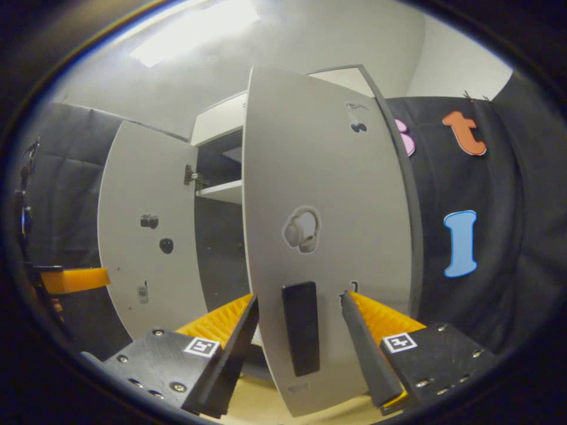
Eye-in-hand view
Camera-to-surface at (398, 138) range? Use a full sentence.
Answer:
Measured from the camera, the surface at (398, 138) is 269 mm away.
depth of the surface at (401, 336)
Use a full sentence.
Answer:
The camera depth at the surface at (401, 336) is 59 mm.
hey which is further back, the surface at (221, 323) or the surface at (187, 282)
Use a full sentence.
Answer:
Of the surface at (221, 323) and the surface at (187, 282), the camera is farther from the surface at (187, 282).
